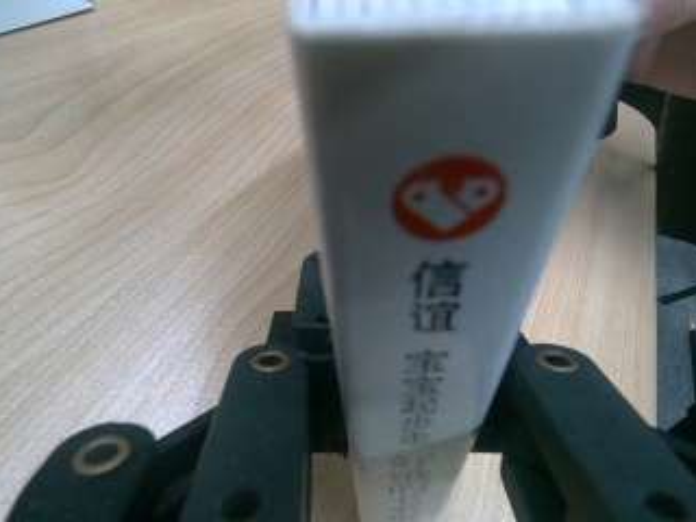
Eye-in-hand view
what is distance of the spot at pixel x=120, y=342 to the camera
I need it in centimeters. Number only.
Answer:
13.3
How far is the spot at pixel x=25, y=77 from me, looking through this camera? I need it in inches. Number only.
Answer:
7.4
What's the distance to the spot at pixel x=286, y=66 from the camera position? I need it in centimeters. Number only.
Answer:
26.0
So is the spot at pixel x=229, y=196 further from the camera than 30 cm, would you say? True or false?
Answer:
false
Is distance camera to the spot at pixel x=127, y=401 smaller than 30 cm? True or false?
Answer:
true
